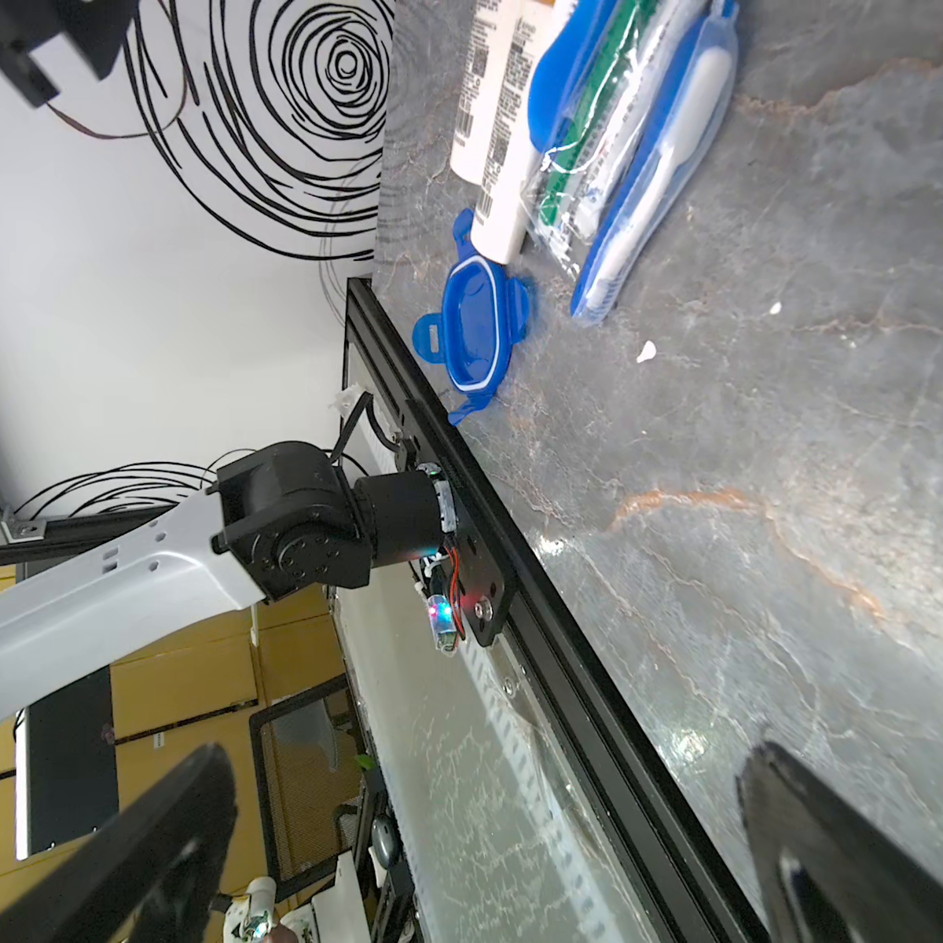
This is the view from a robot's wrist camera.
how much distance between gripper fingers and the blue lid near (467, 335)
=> 29.4cm
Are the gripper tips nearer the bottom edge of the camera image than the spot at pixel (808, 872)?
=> no
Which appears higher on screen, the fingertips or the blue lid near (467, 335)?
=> the blue lid near (467, 335)
